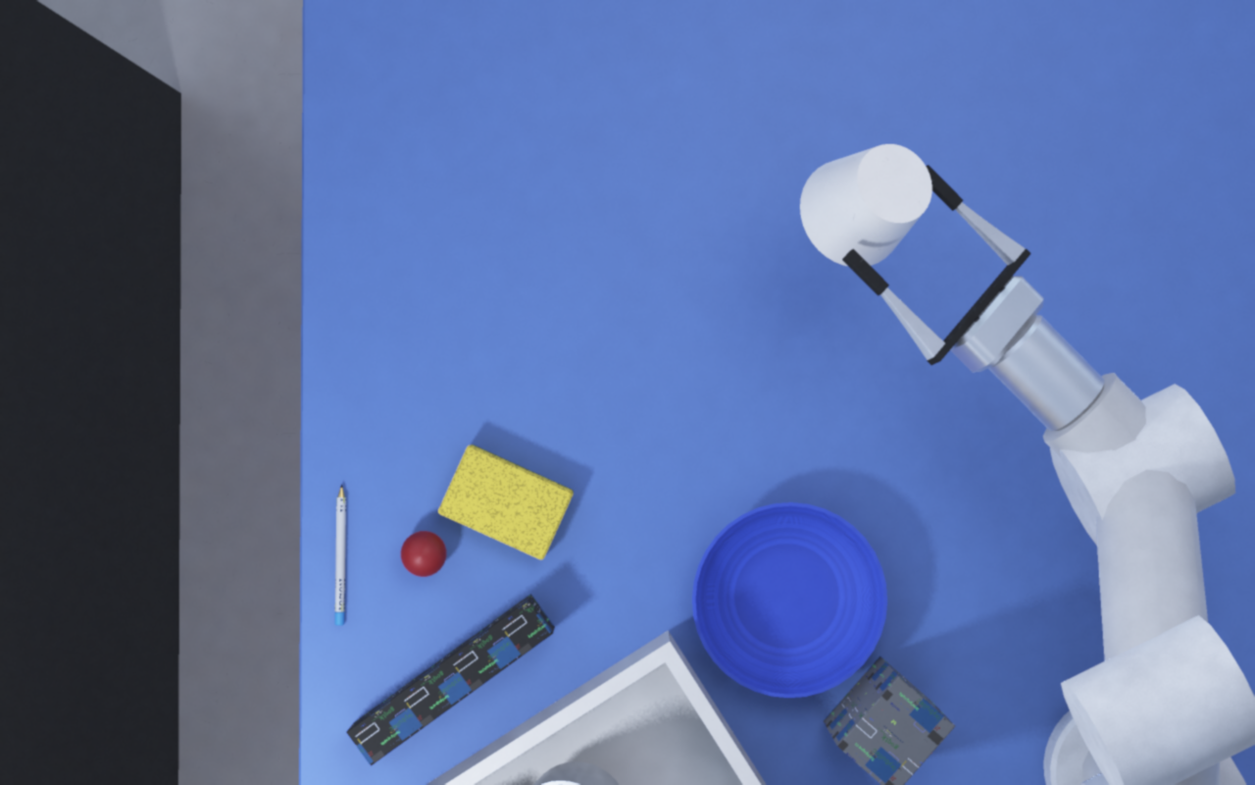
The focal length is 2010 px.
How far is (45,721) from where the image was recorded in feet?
6.771

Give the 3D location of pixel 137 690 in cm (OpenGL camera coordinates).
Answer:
(-59.7, -36.3, -245.3)

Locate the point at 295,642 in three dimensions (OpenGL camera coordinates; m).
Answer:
(-0.442, -0.332, -2.679)

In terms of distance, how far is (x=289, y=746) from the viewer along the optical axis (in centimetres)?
268.0

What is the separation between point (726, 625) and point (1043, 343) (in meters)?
0.402

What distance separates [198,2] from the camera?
8.773ft

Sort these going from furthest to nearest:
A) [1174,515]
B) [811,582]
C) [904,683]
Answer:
1. [811,582]
2. [904,683]
3. [1174,515]

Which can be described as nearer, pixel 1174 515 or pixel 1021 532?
pixel 1174 515

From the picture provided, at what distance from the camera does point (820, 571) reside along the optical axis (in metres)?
1.758

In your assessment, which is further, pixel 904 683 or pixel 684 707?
pixel 684 707

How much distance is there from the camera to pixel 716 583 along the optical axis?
5.734 feet

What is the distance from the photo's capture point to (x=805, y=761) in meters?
1.763

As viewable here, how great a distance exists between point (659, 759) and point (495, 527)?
0.250m

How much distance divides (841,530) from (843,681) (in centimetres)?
13.7

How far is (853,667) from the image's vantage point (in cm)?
172.7

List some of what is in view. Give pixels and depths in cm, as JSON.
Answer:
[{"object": "bowl", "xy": [789, 600], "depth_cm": 175.9}, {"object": "cup", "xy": [865, 202], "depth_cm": 148.8}]

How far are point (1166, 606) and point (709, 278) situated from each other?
520 mm

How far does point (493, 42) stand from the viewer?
1760 mm
